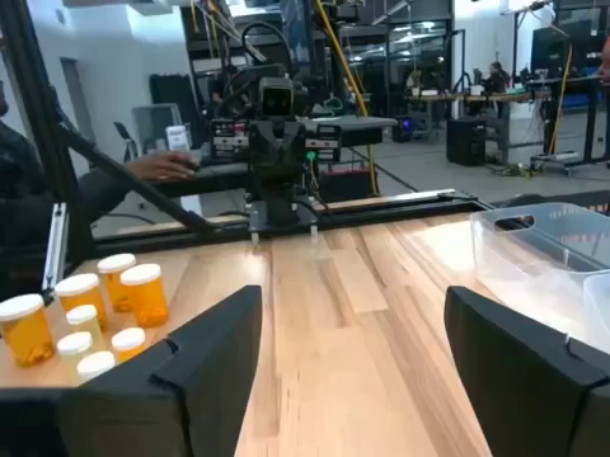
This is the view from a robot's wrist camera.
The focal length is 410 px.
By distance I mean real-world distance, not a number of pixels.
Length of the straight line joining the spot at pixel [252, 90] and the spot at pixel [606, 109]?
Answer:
Estimated: 458.1 cm.
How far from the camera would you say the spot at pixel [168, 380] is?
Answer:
It's about 5.9 cm away.
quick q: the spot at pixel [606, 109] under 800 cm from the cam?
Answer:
yes
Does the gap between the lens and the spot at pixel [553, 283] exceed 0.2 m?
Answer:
yes
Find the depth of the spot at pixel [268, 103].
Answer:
58.5 cm.
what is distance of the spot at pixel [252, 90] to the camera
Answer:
It's roughly 61.3 cm from the lens.
